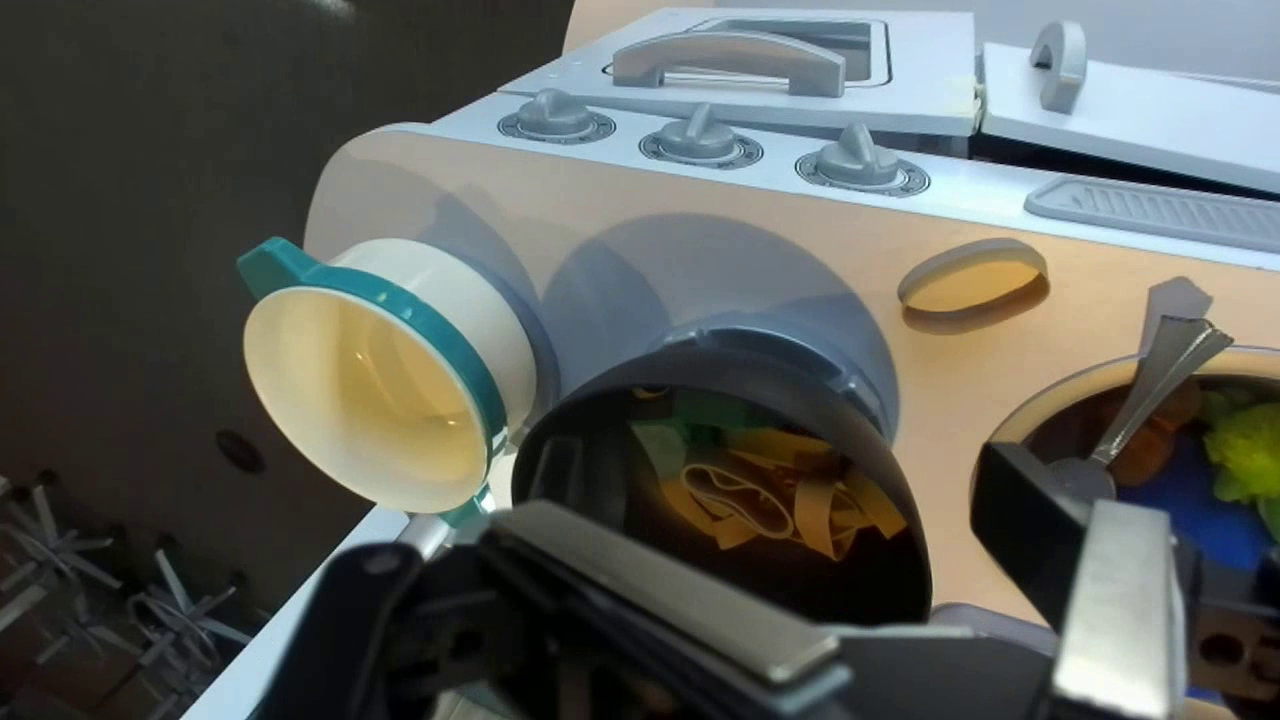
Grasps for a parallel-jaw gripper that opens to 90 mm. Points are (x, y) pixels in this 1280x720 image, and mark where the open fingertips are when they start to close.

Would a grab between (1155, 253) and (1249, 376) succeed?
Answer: Yes

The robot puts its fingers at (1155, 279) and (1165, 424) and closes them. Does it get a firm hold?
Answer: No

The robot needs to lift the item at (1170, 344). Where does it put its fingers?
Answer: [[1089, 343], [1273, 353]]

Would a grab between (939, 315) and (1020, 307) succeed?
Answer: No

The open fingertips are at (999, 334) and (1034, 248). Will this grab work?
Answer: No

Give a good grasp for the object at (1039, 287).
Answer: [[969, 279], [989, 341]]

